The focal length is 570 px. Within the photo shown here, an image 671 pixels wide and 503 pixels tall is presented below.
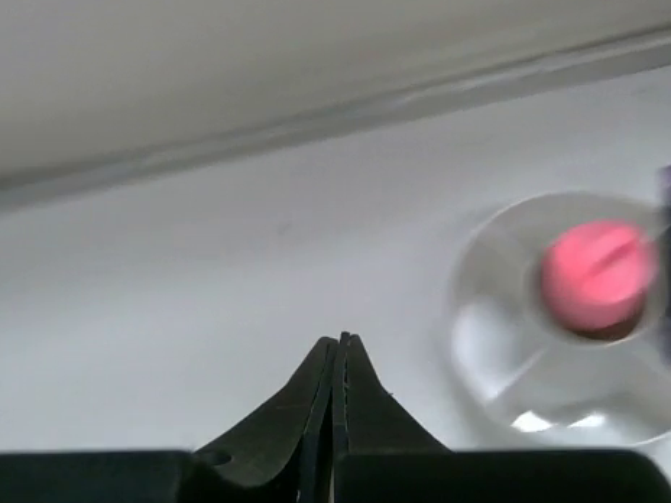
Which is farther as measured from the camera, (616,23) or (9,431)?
(616,23)

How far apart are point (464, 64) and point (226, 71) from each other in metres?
0.21

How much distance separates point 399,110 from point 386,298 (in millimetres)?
189

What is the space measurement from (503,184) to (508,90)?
4.12 inches

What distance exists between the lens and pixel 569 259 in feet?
0.82

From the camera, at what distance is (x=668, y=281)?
11.62 inches

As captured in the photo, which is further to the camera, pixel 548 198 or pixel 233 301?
pixel 233 301

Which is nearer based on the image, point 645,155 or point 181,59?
point 645,155

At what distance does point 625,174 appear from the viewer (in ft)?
1.42

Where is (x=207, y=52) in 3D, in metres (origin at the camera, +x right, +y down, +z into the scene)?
(-0.106, -0.165, 0.488)

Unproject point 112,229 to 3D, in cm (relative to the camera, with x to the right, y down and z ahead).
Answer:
(-20.3, -2.0, 53.0)

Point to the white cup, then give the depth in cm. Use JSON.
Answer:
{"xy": [503, 357], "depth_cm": 38.6}

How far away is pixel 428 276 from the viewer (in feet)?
1.41

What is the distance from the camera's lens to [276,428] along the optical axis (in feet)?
0.28

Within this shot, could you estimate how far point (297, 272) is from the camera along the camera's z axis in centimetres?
45.9

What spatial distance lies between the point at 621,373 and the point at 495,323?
0.10 meters

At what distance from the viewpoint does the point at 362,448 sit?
0.07 m

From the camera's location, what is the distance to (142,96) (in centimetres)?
52.4
